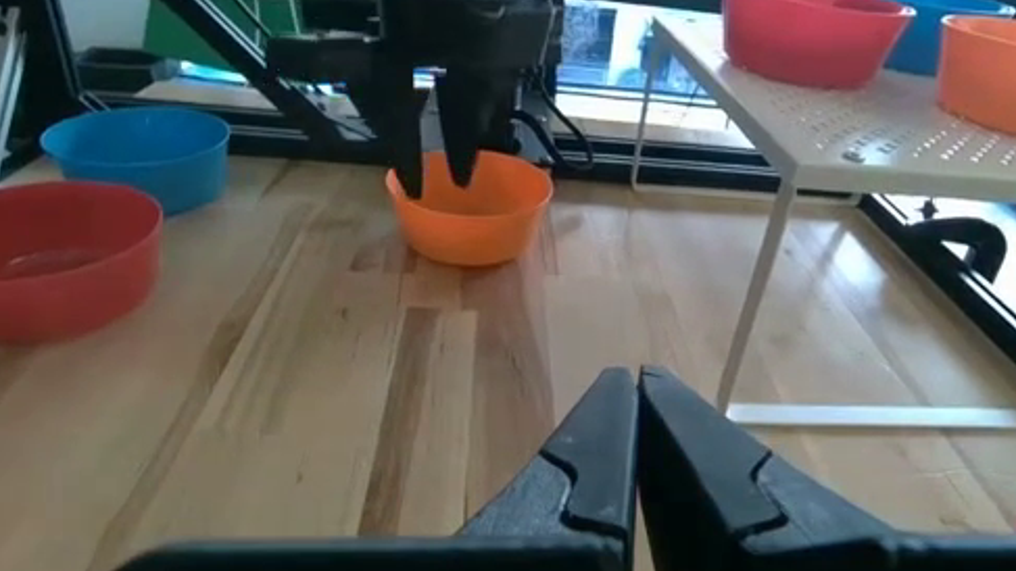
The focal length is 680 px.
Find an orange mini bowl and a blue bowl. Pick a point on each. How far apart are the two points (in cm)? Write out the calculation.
Orange mini bowl: pixel (468, 226), depth ≈ 44.7 cm
Blue bowl: pixel (912, 57), depth ≈ 47.4 cm
Difference in the image plane ≈ 32.9 cm
Depth difference = 47.4 - 44.7 = 2.7 cm
Straight-line distance = √(difference in the image plane² + depth difference²) = √(32.9² + 2.7²) = 33.0 cm
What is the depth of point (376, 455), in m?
0.322
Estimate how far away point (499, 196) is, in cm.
53.3
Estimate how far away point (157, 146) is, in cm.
53.2
